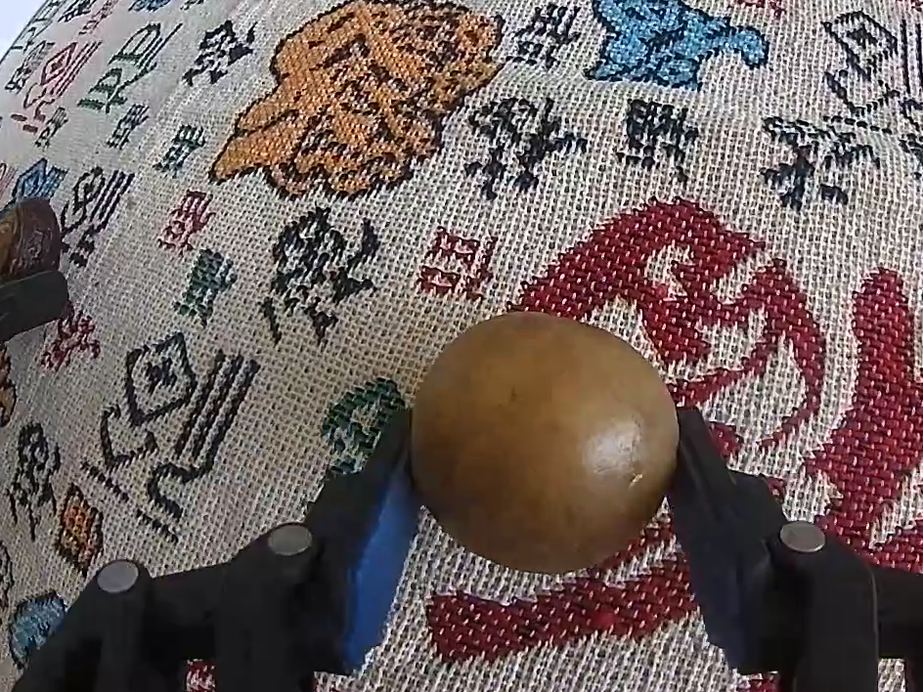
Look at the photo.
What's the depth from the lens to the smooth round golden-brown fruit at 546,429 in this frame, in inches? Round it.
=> The depth is 4 in.
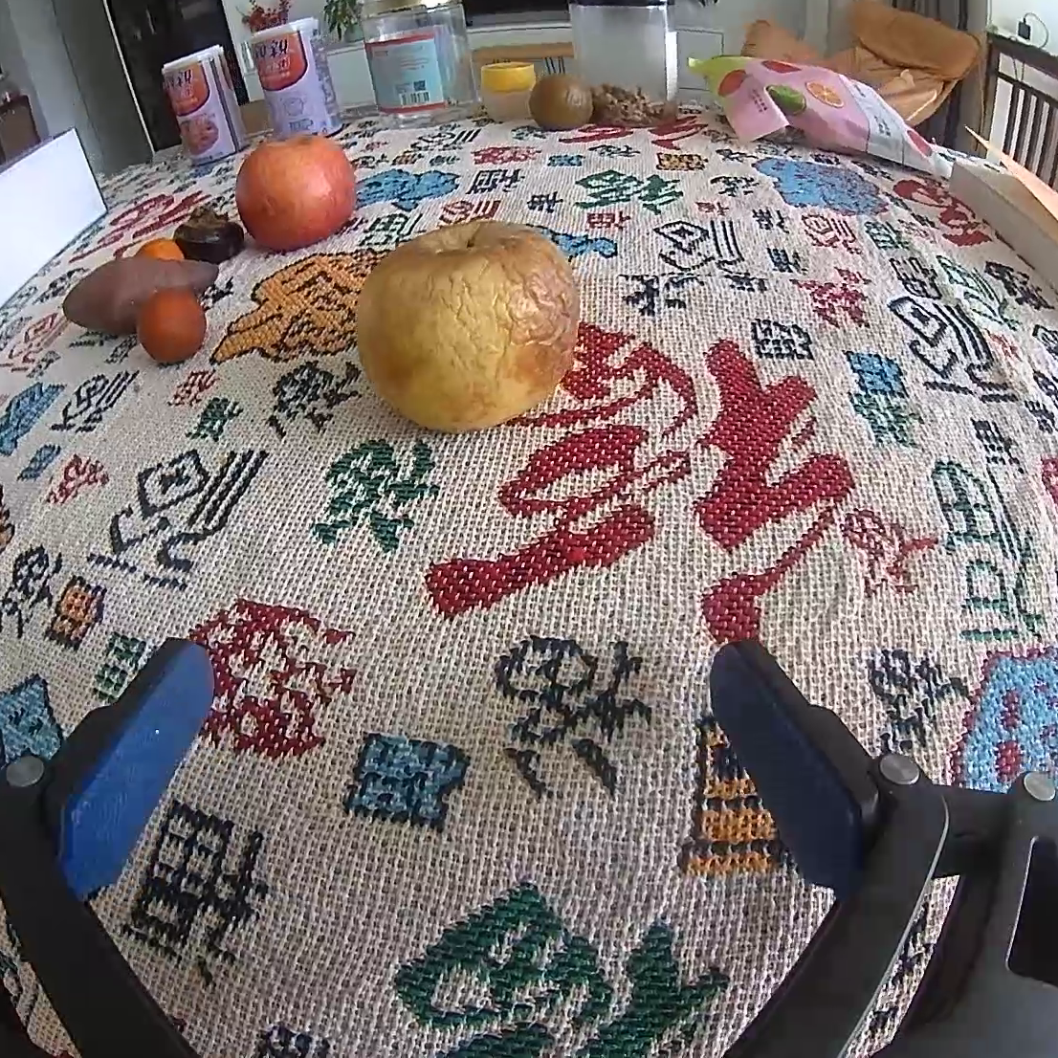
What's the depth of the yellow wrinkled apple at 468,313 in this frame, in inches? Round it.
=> The depth is 6 in.
